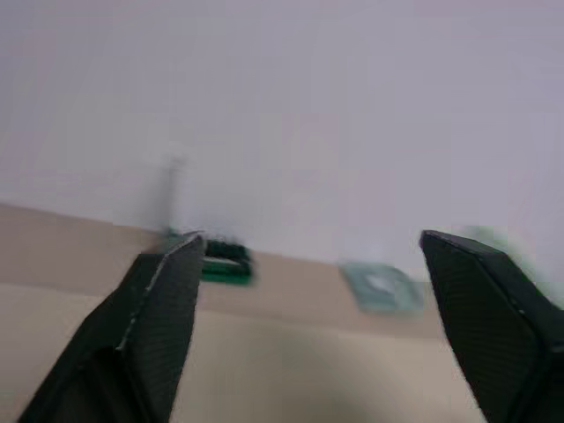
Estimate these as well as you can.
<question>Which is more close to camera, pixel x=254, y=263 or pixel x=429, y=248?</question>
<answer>pixel x=429, y=248</answer>
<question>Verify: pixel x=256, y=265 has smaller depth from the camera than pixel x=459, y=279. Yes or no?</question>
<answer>no</answer>
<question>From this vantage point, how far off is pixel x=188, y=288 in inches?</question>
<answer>3.4</answer>
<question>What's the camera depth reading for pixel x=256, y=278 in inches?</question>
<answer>22.9</answer>
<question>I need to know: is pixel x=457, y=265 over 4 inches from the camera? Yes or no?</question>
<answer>no</answer>
